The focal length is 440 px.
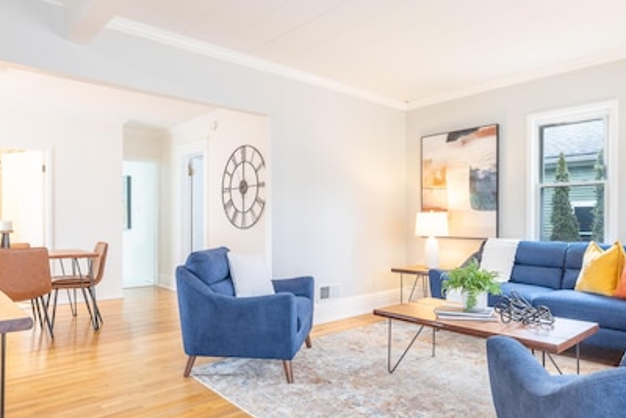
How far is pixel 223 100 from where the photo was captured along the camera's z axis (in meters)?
3.92

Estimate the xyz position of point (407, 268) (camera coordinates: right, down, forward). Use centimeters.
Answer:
(110, 69, 493)

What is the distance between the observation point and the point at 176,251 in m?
6.63

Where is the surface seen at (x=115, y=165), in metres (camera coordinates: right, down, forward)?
(-2.71, -0.59, 6.24)

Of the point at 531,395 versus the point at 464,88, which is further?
the point at 464,88

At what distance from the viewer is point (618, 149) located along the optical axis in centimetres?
373

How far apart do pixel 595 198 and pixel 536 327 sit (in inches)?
85.4

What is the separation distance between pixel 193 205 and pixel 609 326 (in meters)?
5.26

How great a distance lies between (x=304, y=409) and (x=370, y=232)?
2.94 meters

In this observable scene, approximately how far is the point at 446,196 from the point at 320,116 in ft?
5.73

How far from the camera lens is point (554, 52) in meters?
3.81

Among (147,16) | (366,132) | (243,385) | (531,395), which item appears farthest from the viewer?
(366,132)

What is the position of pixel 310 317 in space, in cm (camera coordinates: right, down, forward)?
(-1, 83, 332)

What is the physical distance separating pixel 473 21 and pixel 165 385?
3.37 m

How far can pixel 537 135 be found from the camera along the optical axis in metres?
4.34

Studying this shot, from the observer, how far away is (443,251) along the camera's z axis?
16.9ft

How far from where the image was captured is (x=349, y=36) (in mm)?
3597

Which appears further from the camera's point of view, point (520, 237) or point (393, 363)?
point (520, 237)

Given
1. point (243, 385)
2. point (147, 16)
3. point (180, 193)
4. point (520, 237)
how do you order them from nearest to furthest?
1. point (243, 385)
2. point (147, 16)
3. point (520, 237)
4. point (180, 193)

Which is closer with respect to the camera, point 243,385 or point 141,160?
point 243,385

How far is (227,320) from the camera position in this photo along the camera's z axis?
2897 mm

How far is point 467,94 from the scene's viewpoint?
16.1 feet

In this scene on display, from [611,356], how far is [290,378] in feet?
8.38
